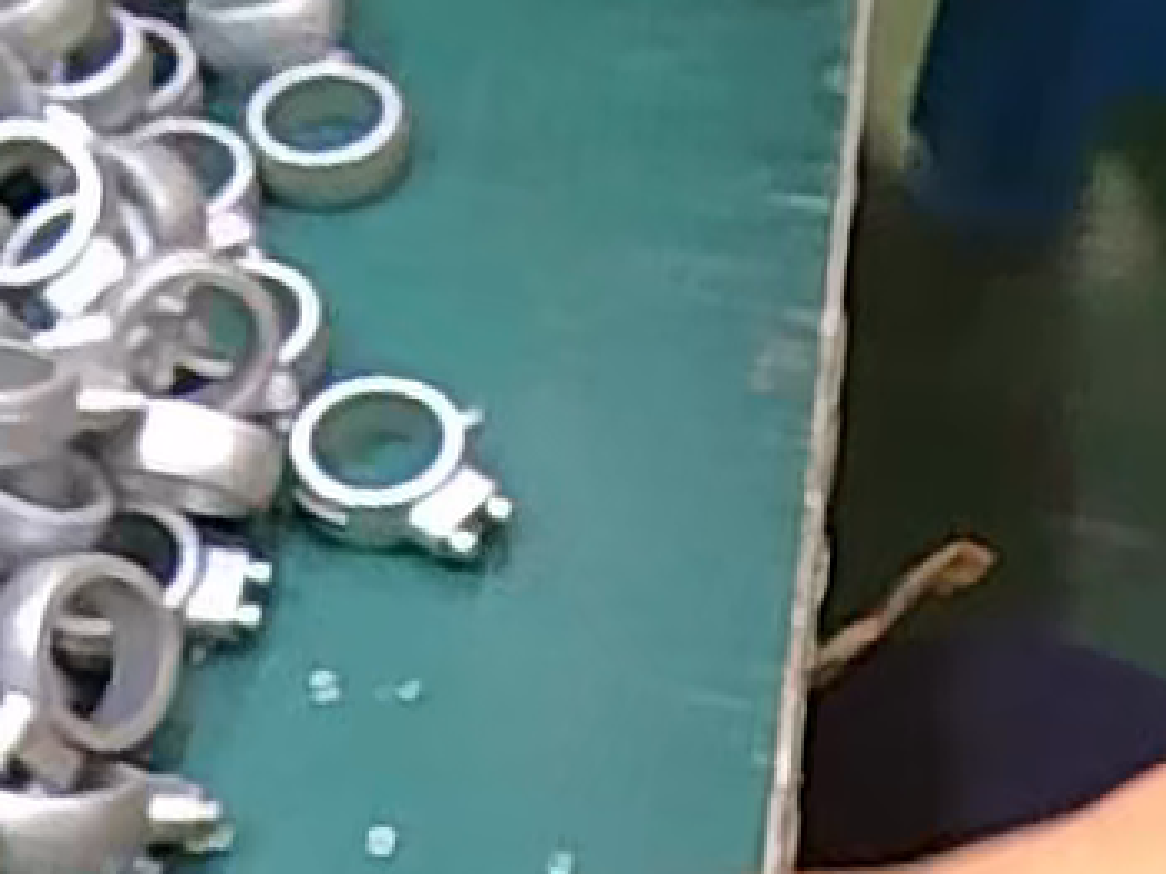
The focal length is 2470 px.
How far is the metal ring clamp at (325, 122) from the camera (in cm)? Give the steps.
Opposite edges: (242, 129), (410, 129)
Physical span ≈ 2.8 cm
Apparent span = 410 - 242 = 168 px
Depth = focal length × physical span / apparent span = 2470 × 2.8 / 168 = 41.2 cm
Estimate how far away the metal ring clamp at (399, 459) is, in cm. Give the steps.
Opposite edges: (291, 498), (509, 500)
Physical span ≈ 3.2 cm
Apparent span = √((509 - 291)² + (500 - 498)²) = 218 px
Depth = focal length × physical span / apparent span = 2470 × 3.2 / 218 = 36.3 cm
